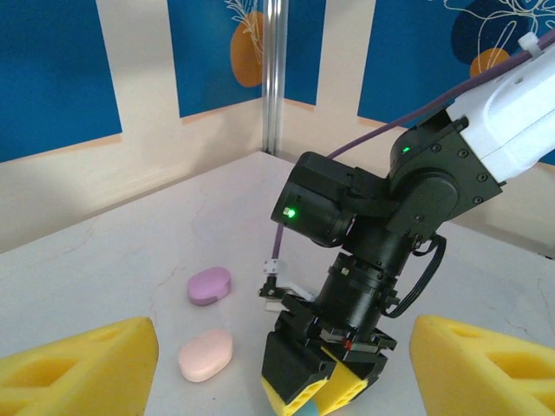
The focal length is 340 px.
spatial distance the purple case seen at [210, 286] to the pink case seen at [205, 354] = 9.7cm
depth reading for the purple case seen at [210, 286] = 43.4cm
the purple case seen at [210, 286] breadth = 5.9cm
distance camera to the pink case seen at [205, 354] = 35.3cm
